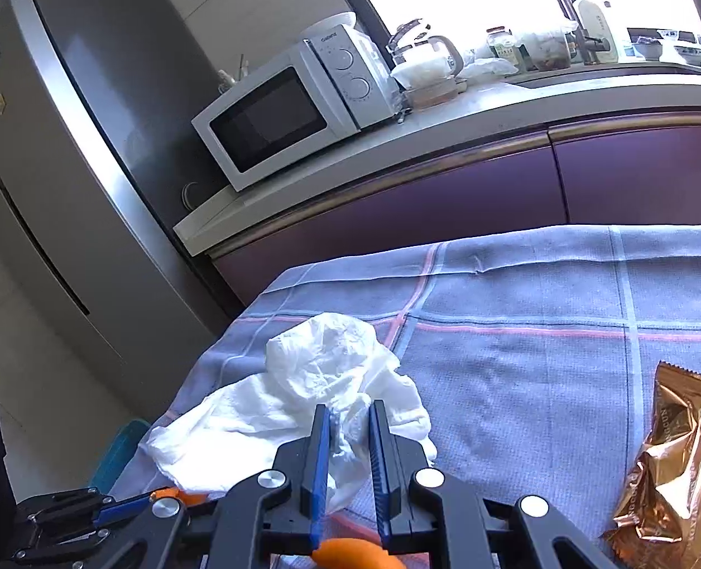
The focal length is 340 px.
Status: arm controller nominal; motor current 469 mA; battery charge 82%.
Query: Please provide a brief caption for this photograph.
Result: Robot gripper at a crumpled white tissue on a checked tablecloth in a kitchen
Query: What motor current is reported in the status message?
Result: 469 mA
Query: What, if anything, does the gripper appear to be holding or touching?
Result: A crumpled white tissue or cloth
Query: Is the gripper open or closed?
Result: Nearly closed, with a narrow gap
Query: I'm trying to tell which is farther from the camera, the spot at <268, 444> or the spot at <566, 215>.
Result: The spot at <566, 215>.
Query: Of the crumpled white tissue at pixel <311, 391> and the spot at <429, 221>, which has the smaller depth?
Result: The crumpled white tissue at pixel <311, 391>.
